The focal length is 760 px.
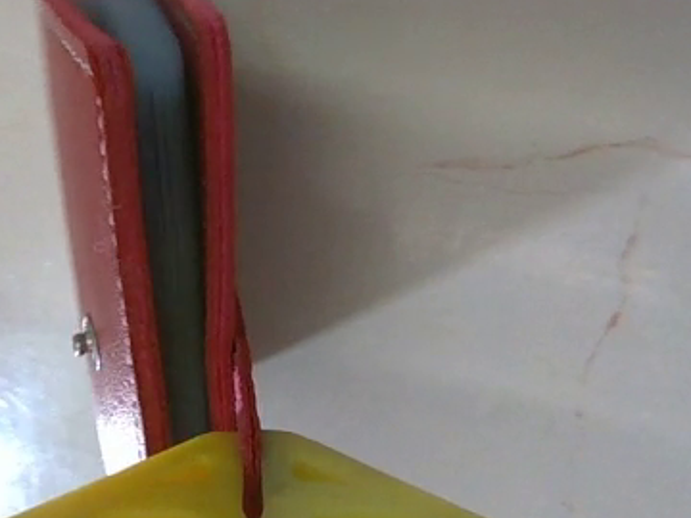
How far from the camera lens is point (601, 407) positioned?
158 mm

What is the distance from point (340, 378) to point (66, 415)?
0.082 m

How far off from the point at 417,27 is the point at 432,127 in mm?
18

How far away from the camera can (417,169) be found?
0.142 meters

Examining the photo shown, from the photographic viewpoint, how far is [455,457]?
0.568 ft

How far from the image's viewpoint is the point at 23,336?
0.623 feet

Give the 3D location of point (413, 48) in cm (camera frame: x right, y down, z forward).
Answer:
(1.2, -3.7, 13.1)

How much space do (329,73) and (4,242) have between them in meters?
0.094

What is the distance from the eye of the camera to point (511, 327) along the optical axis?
0.505ft

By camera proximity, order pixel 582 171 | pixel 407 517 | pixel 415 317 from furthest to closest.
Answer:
pixel 415 317 > pixel 582 171 > pixel 407 517

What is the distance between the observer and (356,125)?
14.1 centimetres

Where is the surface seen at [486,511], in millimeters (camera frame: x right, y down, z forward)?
(31, 56, 179)

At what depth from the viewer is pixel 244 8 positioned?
134mm

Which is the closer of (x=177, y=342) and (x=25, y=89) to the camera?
(x=177, y=342)

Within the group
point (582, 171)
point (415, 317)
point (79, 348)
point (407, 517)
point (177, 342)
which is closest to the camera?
point (407, 517)

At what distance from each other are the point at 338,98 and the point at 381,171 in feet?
0.053

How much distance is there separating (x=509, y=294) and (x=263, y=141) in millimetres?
56

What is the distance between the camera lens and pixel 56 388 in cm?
19.6

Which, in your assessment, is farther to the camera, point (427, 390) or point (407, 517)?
point (427, 390)

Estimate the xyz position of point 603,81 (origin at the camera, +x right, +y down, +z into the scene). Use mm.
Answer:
(42, -29, 127)

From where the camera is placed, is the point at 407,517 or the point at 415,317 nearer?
the point at 407,517

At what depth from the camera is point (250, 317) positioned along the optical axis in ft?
0.553
